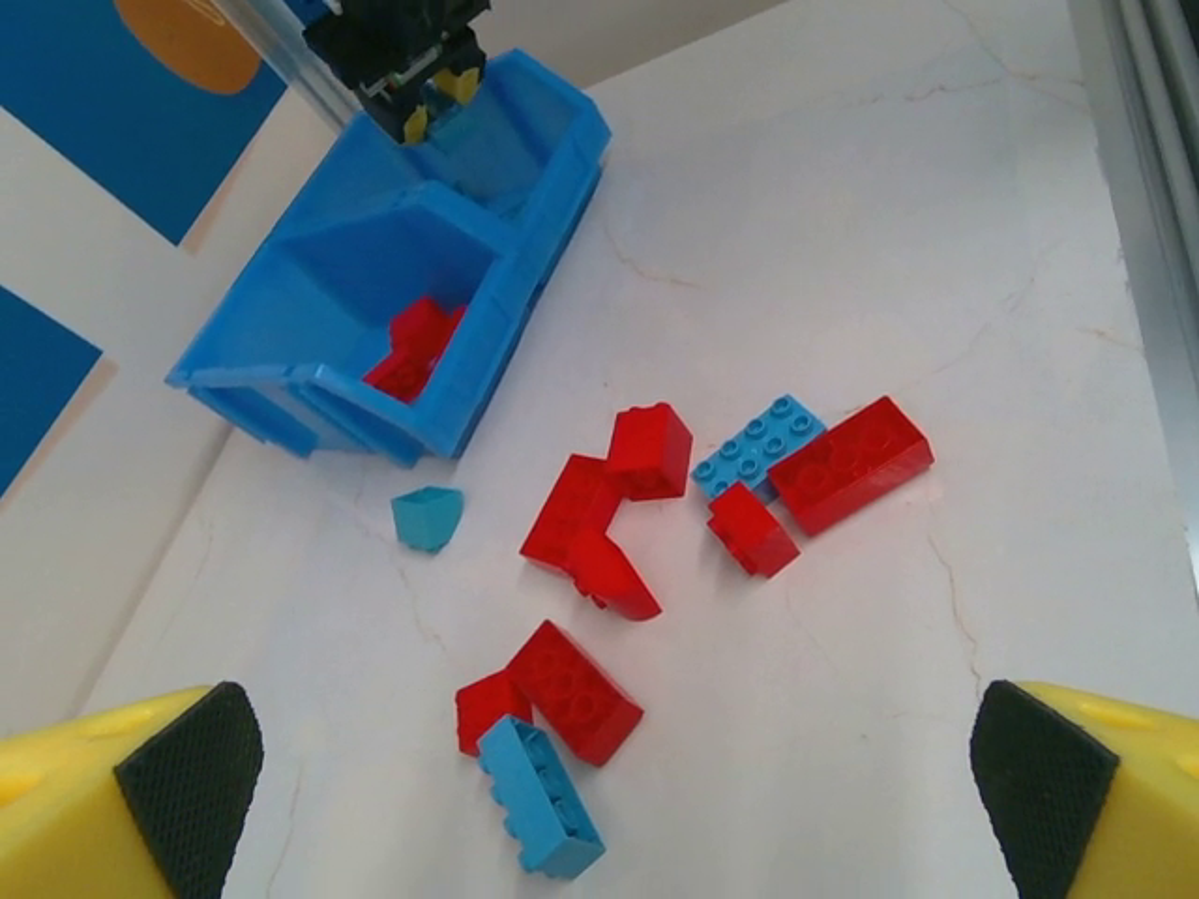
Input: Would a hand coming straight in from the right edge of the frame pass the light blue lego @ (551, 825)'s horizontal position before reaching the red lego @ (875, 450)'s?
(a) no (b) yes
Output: a
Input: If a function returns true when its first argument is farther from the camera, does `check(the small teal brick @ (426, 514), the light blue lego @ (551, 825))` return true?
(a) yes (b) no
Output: a
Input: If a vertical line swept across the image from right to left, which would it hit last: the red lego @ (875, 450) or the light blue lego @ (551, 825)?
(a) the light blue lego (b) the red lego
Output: a
